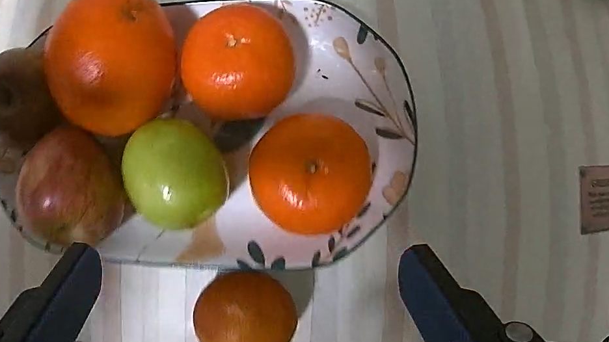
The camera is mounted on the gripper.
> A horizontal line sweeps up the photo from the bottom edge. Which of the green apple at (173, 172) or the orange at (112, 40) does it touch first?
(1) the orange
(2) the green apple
2
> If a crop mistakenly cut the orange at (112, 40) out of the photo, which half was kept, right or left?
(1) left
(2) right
2
